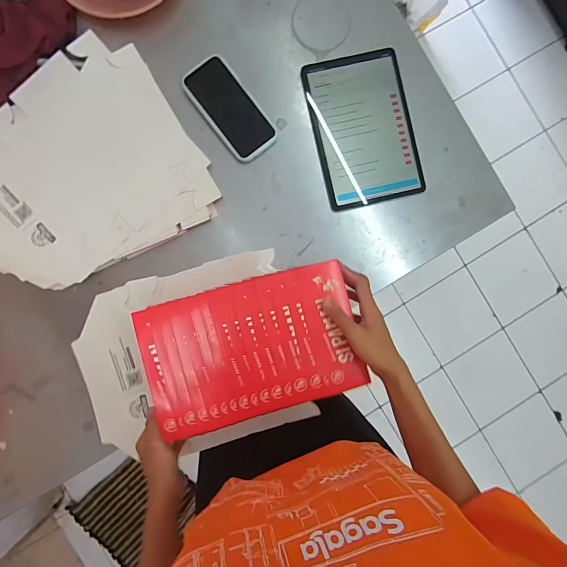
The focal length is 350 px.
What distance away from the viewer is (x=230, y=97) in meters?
0.589

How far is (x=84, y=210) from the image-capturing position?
1.852 feet

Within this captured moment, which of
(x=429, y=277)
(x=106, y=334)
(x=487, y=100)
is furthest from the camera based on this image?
(x=487, y=100)

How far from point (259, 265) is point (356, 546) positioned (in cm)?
41.6

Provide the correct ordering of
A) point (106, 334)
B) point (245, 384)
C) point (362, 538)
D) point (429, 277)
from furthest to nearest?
point (429, 277), point (106, 334), point (245, 384), point (362, 538)

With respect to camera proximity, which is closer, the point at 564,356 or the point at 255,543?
the point at 255,543

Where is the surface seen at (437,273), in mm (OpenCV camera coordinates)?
(600, -36, 1378)

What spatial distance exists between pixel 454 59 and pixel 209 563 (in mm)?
1916

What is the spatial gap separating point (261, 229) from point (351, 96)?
27.0 cm

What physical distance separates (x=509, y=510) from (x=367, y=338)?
8.67 inches

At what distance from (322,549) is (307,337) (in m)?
0.254

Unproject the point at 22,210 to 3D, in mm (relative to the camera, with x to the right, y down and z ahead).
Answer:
(-411, -115, 558)

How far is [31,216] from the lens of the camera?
56.1cm

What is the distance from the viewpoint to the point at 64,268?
22.02 inches

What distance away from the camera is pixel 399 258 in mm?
603

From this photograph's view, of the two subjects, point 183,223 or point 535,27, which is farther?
point 535,27

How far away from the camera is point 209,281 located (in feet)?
1.929

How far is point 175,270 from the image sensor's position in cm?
59.3

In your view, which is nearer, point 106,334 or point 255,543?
point 255,543

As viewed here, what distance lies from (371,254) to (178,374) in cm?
36.4

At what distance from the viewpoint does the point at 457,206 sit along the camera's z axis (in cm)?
61.1

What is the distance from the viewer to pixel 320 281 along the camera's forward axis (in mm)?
478

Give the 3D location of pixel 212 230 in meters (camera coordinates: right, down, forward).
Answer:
(-0.119, -0.088, 0.595)
